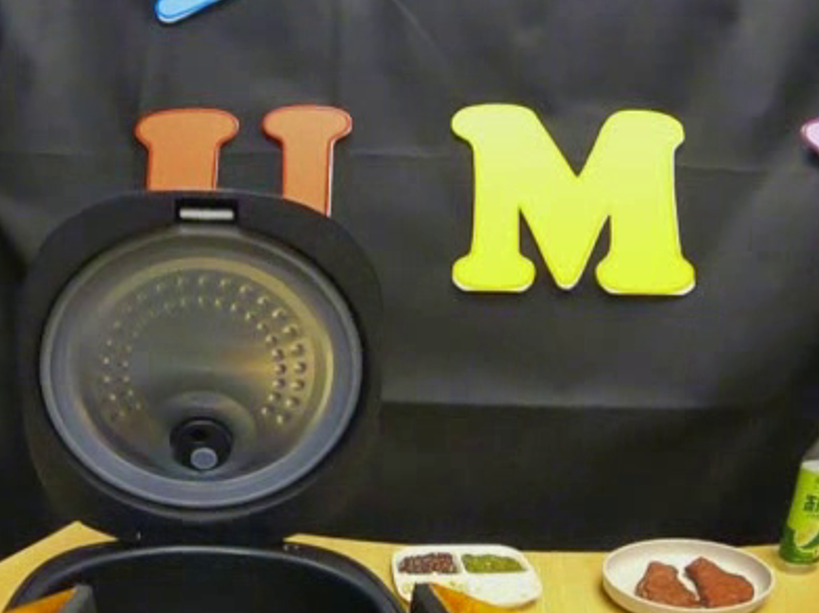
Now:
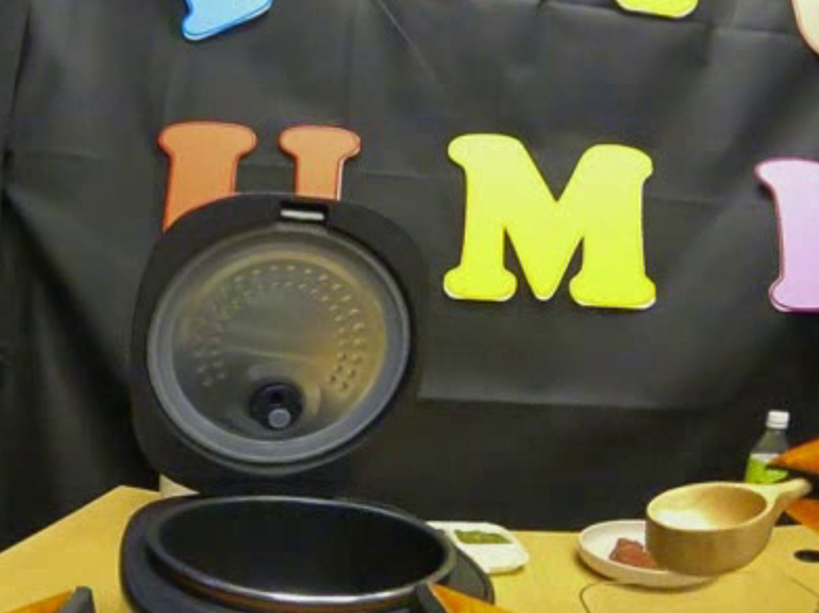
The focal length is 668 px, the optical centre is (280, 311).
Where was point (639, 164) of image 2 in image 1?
[669, 130]
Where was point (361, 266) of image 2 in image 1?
[290, 272]
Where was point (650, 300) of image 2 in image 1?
[688, 284]
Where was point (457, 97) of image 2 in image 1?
[459, 65]
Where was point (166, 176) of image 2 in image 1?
[144, 170]
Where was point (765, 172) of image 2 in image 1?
[812, 135]
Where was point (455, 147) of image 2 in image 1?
[459, 120]
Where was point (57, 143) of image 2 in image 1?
[32, 142]
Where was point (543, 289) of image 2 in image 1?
[566, 276]
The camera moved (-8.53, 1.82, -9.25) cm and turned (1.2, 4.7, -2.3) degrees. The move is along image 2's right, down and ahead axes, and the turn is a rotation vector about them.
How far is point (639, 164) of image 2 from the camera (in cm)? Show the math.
Match in image 1: (669, 130)
Lens distortion: too large to triangulate
Depth: about 94.2 cm
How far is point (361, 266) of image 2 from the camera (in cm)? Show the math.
Match in image 1: (290, 272)
Lens distortion: small
Corrected for the turn = (290, 272) rotated by (-1.2, -4.7, 2.3) degrees = (236, 285)
Parallax in x = 236 - 361 = -125 px
Pixels from centre = 236 - 280 = -44 px
Depth = (focal length * move right - pixels from centre * move ahead) / parallax = (668 * (-8.53) - (-44) * (-9.25)) / (-125) = (-5698.04 - 407) / (-125) = -6105.04 / (-125) = 48.8 cm
